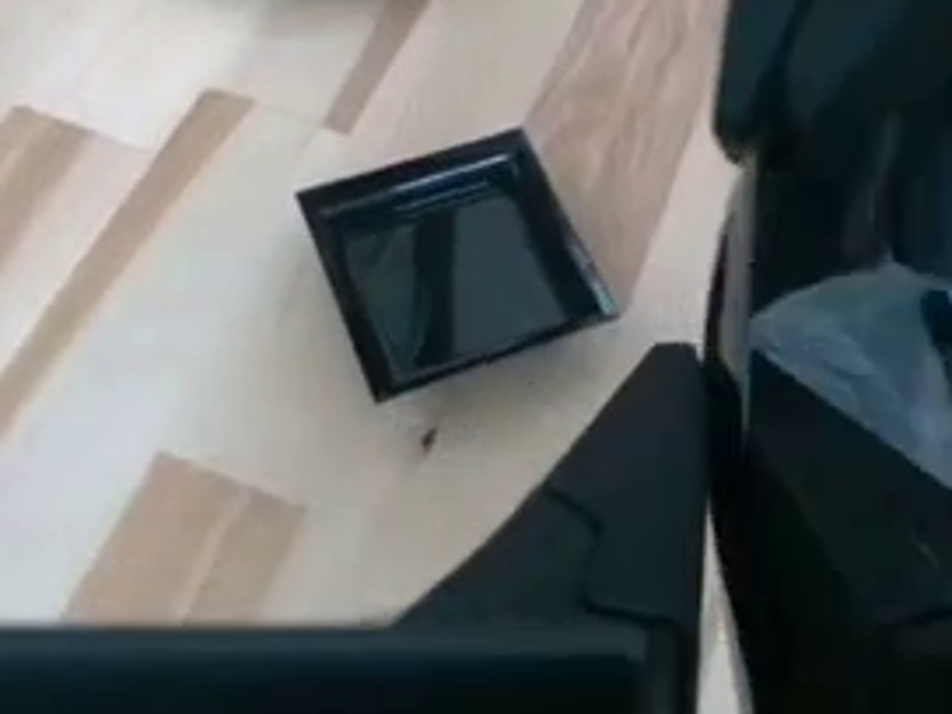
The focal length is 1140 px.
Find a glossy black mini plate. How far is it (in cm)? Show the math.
Pixel: (463, 278)
Edges: (337, 298), (564, 216)
Span in pixels = √((564 - 337)² + (298 - 216)²) = 241 px
Real span ≈ 6.1 cm
Distance from the camera = focal length · real span / span in pixels = 1140 · 6.1 / 241 = 28.9 cm
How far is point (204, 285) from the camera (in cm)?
28.7
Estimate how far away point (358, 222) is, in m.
0.29
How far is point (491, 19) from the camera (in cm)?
35.0
